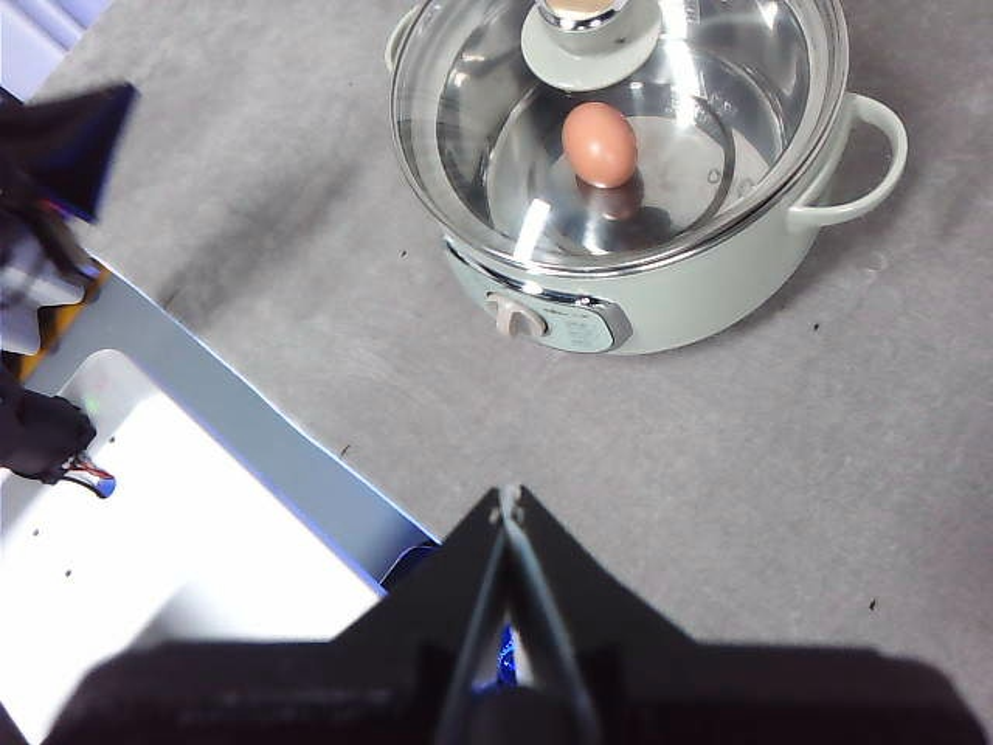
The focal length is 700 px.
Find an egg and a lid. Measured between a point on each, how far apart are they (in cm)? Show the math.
Egg: at (598, 135), depth ≈ 40.2 cm
Lid: at (730, 93), depth ≈ 43.6 cm
Difference in the image plane ≈ 9.3 cm
Depth difference = 43.6 - 40.2 = 3.4 cm
Total distance = sqrt(difference in the image plane^2 + depth difference^2) = sqrt(9.3^2 + 3.4^2) = 9.9 cm
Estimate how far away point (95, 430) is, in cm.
56.2
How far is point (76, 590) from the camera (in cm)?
52.1
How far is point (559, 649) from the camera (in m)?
0.08
